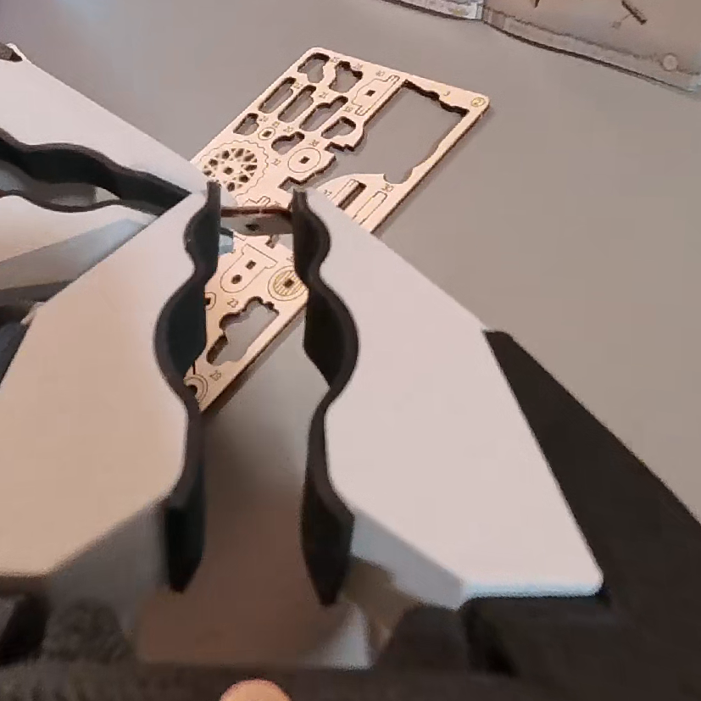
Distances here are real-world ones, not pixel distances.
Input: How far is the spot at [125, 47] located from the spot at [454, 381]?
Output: approx. 0.322 m
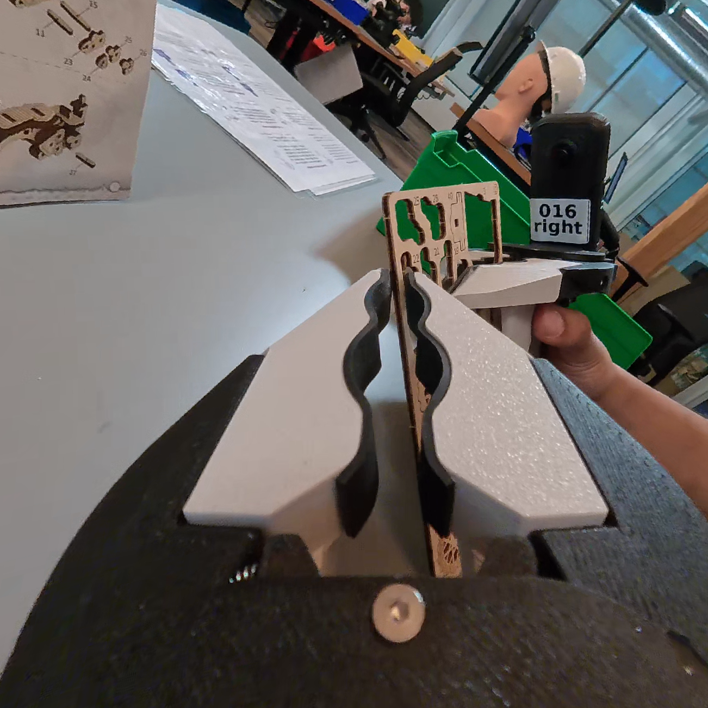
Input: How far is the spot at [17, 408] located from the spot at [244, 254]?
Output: approx. 0.148 m
